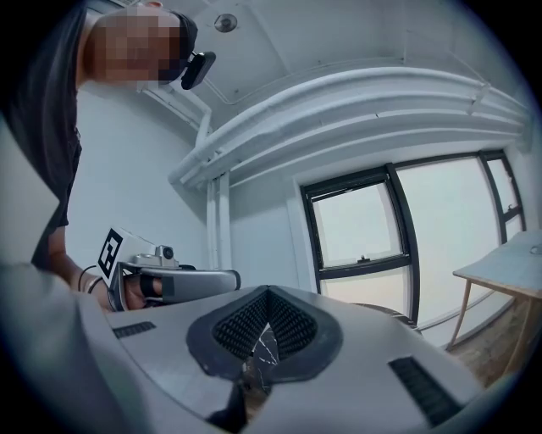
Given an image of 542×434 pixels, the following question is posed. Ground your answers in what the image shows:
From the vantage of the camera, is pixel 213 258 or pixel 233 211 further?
pixel 233 211

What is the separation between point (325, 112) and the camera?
2.160 feet

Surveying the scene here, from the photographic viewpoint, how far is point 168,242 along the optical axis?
987mm

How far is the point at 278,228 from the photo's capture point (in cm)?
104.3

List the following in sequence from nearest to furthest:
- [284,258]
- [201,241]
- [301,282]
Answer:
[301,282]
[284,258]
[201,241]

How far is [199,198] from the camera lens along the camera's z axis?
140.2 centimetres

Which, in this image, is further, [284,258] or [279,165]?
[279,165]

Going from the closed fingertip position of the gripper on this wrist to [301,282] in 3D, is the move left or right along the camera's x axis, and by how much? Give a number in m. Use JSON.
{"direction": "right", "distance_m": 0.224}

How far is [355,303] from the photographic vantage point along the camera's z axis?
95.0cm

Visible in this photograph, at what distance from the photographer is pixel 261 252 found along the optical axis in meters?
1.07

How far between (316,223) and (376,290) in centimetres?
85.8

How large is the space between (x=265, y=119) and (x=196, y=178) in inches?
35.08

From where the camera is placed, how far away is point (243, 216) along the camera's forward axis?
4.010 ft

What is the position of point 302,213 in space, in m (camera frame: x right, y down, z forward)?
(0.267, -0.061, 1.086)

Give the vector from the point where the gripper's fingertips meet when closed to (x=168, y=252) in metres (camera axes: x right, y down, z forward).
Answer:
(-0.143, -0.007, 0.048)

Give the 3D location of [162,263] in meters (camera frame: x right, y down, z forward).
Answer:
(-0.150, 0.059, 0.140)

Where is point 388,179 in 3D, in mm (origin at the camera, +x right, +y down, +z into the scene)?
(1083, -381, 924)

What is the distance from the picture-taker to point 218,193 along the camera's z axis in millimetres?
1140

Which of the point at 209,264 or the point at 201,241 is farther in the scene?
the point at 201,241

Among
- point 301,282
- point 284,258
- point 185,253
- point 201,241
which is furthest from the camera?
point 201,241

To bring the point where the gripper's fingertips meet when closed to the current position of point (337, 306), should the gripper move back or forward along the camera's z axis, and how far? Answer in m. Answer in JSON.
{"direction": "back", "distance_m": 0.036}

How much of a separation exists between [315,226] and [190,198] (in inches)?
53.74

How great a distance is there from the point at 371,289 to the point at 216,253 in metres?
1.43

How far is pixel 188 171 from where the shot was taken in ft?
3.38

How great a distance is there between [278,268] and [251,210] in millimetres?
569

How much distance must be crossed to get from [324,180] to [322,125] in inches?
21.97

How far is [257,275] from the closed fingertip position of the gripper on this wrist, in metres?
1.04
